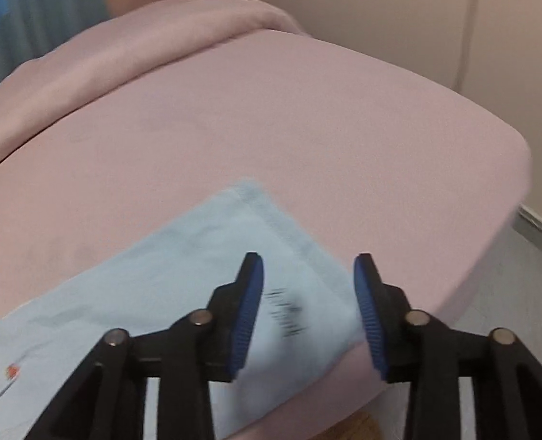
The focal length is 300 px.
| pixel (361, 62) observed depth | 16.0 in |
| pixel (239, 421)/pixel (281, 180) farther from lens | Pixel (281, 180) |
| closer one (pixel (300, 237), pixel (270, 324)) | Pixel (270, 324) |
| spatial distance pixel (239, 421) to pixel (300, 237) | 5.4 in |
